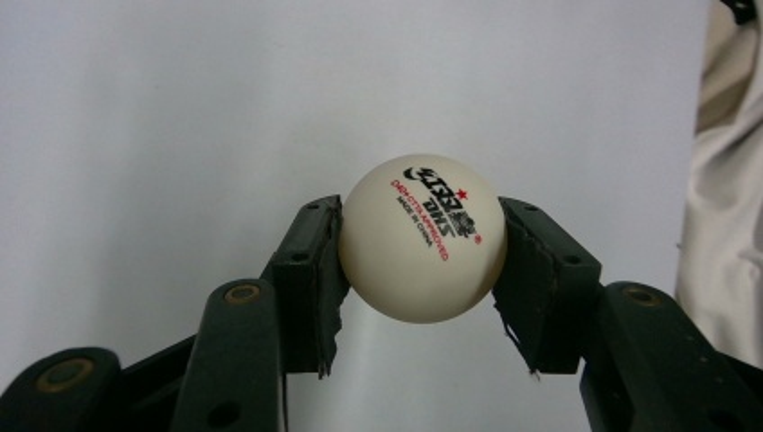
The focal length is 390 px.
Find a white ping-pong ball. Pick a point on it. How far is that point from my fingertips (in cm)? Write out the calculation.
Where the fingertips would meet: pixel (416, 238), depth ~ 11.2 cm
White ping-pong ball: pixel (421, 236), depth ~ 6.9 cm
Forward = object depth - fingertip depth = 6.9 - 11.2 = -4.3 cm
Right of the fingertips ~ -0.3 cm
Down from the fingertips ~ -0.3 cm
Straight-line distance = sqrt(forward**2 + right**2 + down**2) = sqrt((-4.3)**2 + (-0.3)**2 + (-0.3)**2) = 4.3 cm
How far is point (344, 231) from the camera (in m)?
0.082
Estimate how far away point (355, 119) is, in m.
0.176
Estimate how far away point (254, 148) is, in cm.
16.8
